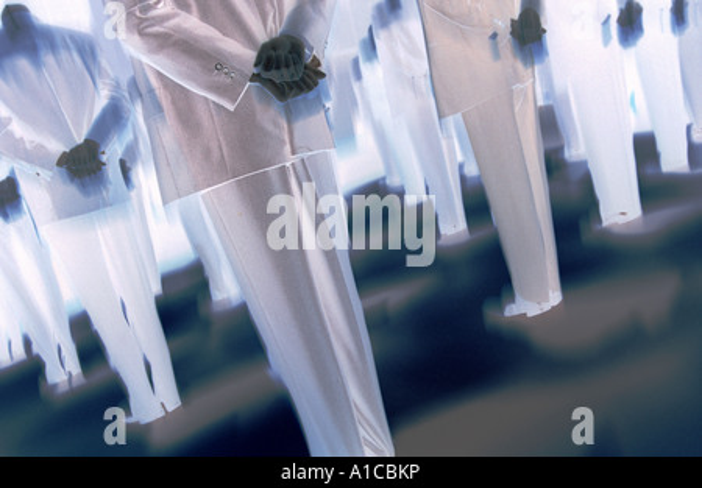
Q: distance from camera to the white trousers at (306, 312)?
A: 2.05 meters
